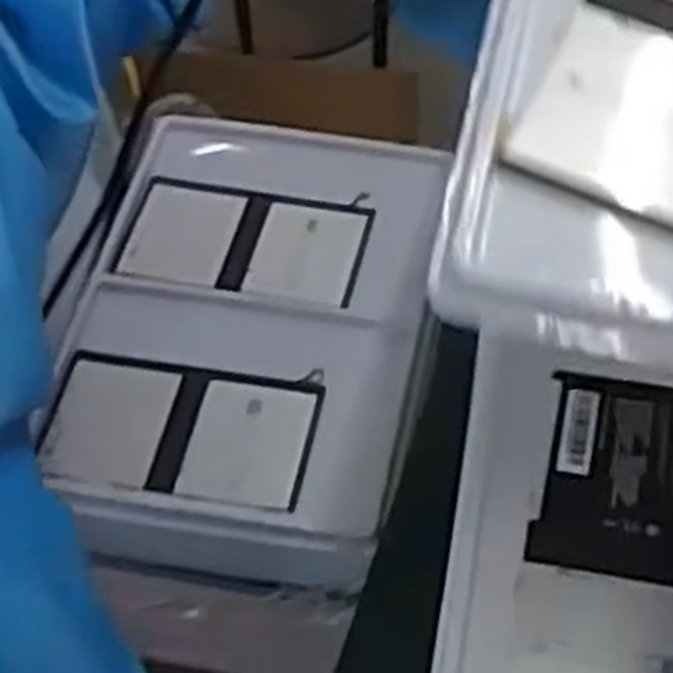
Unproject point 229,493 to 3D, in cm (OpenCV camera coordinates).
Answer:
(-6.5, 9.6, 74.6)

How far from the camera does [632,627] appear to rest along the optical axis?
48.9 cm

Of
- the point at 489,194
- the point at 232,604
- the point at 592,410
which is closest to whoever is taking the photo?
the point at 489,194

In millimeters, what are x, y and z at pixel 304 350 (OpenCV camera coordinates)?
(-21, 9, 795)

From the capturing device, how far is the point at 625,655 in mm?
483

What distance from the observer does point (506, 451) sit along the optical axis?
1.759 feet

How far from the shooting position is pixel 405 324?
0.796 m

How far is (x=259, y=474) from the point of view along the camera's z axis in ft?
2.464

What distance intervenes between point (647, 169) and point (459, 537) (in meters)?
0.222

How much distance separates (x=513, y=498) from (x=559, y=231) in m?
0.211

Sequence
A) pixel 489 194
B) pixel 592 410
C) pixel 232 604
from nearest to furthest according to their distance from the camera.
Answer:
pixel 489 194 < pixel 592 410 < pixel 232 604

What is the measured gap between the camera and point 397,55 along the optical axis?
1300 mm

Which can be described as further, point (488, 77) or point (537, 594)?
point (537, 594)

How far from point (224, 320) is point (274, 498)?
0.137m

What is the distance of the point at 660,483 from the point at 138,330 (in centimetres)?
41.2

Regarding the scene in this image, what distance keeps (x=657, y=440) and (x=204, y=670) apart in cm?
40.8

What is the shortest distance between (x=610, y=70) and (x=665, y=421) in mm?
212

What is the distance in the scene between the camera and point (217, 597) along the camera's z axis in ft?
2.712

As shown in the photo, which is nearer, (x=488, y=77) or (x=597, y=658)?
(x=488, y=77)

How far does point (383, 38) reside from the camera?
4.257ft

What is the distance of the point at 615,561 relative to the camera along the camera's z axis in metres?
0.505

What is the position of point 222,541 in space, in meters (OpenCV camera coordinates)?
(-0.069, 0.126, 0.753)

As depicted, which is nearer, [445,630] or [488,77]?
[488,77]
